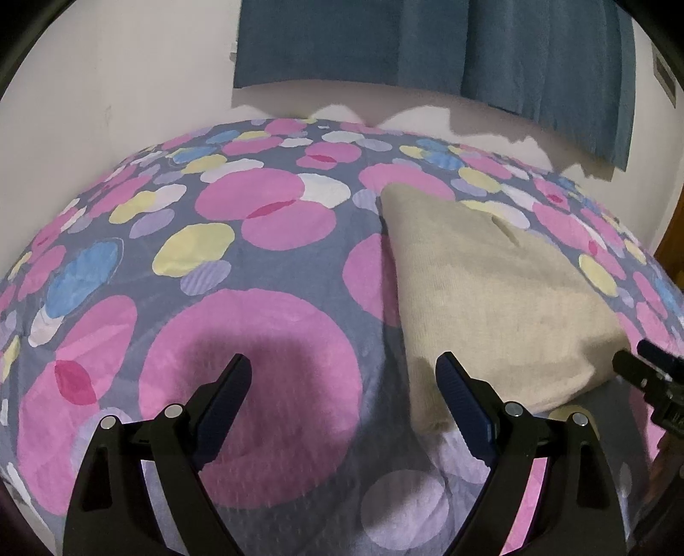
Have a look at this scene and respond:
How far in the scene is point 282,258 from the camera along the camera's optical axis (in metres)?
0.246

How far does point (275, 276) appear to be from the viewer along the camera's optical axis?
0.741 feet

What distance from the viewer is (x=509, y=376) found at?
0.135 metres

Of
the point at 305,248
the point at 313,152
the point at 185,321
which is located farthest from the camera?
the point at 313,152

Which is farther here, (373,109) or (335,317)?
(373,109)

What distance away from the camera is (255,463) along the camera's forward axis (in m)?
0.113

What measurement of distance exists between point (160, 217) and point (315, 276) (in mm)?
270

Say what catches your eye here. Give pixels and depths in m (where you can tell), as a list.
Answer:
- white wall [107, 85]
- spotted bedsheet [265, 341]: 0.172 m
- beige knit garment [487, 291]: 0.169 m

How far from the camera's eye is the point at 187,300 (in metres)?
0.195

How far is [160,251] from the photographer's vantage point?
0.823 ft

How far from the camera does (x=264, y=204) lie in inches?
13.03

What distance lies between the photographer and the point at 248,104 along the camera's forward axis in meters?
0.649

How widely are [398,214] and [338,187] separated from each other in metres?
0.165

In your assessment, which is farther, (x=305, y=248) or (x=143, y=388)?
(x=305, y=248)

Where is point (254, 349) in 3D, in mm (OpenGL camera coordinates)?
(-60, -42, -167)

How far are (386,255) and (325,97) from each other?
0.684 meters

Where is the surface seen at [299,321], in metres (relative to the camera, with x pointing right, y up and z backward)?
(-0.032, -0.025, -0.188)

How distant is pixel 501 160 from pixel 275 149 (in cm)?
65.6
